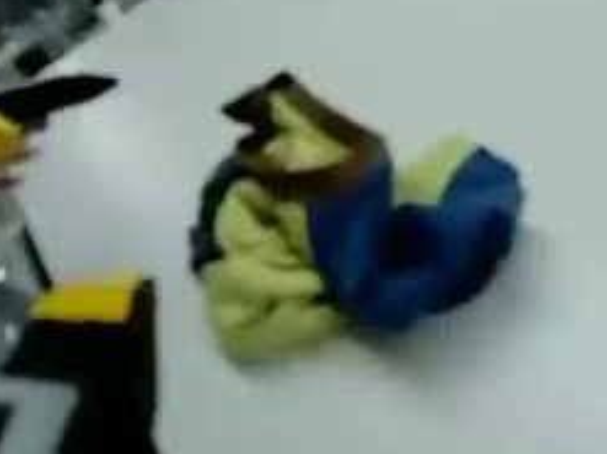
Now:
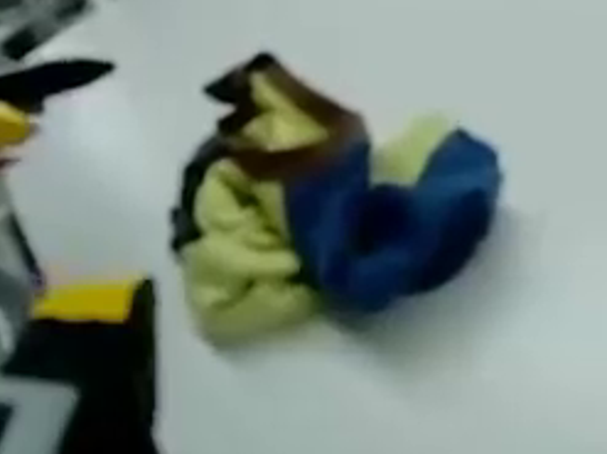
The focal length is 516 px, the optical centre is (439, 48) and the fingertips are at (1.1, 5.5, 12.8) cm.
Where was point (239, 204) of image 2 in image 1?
[260, 225]
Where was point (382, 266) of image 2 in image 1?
[404, 285]
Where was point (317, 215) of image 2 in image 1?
[339, 235]
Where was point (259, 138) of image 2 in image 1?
[278, 158]
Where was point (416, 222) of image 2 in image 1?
[439, 241]
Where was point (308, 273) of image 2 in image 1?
[331, 293]
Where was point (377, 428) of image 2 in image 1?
[399, 445]
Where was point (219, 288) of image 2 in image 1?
[242, 308]
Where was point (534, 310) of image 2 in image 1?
[553, 328]
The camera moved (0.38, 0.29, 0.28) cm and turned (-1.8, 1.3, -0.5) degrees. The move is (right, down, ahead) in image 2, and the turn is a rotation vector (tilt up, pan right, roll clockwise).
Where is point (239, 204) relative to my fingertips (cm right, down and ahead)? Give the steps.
Match in image 1: (260, 225)
Lens distortion: too large to triangulate
Estimated depth ≈ 27.0 cm
Right of the camera ≈ -11.4 cm
Down from the camera ≈ 9.0 cm
Offset = (right, down, depth) - fingertips = (-11.4, 9.0, 27.0) - (1.1, 5.5, 12.8) = (-12.5, 3.5, 14.2) cm
If I closed now, would that point be between the fingertips? no
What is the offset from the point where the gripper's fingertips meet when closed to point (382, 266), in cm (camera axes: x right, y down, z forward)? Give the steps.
Match in image 1: (404, 285)
Lens distortion: too large to triangulate
Estimated depth ≈ 20.5 cm
Right of the camera ≈ -2.4 cm
Down from the camera ≈ 9.3 cm
Offset = (right, down, depth) - fingertips = (-2.4, 9.3, 20.5) - (1.1, 5.5, 12.8) = (-3.5, 3.8, 7.7) cm
If I closed now, would that point be between the fingertips? no
